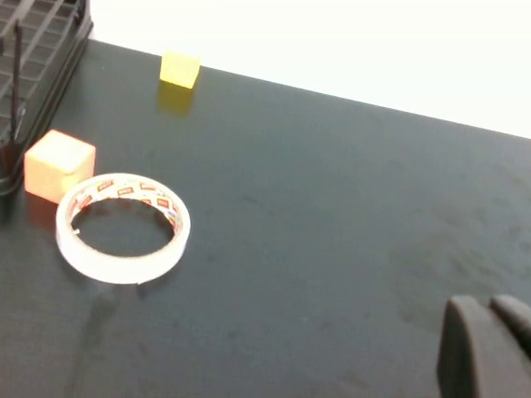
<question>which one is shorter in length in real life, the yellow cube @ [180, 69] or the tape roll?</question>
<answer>The yellow cube</answer>
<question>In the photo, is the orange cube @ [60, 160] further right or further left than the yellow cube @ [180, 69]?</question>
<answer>Left</answer>
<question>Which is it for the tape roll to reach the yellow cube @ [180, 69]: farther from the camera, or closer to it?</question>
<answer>Farther</answer>
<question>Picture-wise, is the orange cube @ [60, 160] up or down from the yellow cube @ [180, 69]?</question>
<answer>Down</answer>
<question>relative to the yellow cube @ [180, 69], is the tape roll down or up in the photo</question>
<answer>Down</answer>
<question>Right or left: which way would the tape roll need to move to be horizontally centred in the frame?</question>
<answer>Right</answer>
